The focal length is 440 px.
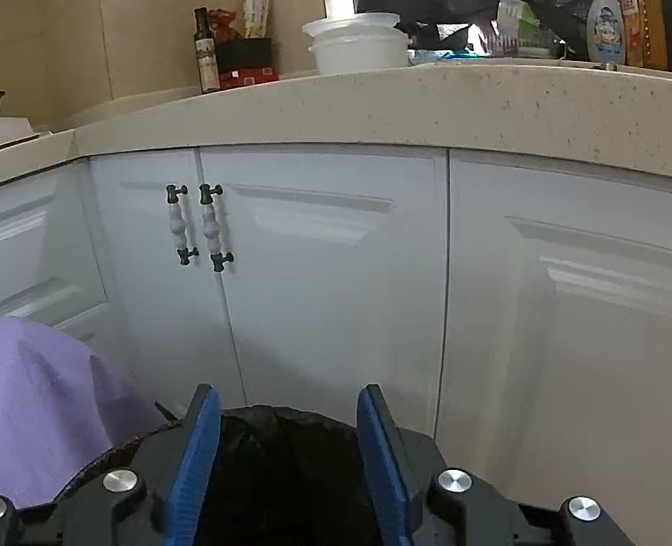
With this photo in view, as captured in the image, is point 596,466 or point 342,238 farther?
point 342,238

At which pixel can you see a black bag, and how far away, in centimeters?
(274,457), 33.7 centimeters

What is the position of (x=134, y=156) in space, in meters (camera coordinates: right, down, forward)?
(-0.317, -0.190, 0.636)

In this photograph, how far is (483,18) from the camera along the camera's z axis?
74.5 cm

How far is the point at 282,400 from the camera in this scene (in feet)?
2.056

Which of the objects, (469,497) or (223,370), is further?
(223,370)

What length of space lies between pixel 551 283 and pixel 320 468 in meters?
0.232

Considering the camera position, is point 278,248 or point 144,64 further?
point 144,64

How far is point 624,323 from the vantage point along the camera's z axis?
0.937 ft

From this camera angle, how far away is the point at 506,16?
0.686m

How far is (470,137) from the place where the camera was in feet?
0.980

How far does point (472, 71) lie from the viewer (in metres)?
0.274

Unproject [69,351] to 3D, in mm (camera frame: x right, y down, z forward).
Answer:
(-284, 83, 408)

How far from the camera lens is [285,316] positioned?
549mm

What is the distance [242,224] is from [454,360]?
0.298 meters

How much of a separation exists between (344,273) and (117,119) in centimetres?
44.6

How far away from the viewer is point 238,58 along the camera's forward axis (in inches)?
37.78

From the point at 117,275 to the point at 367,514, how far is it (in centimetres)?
76.1
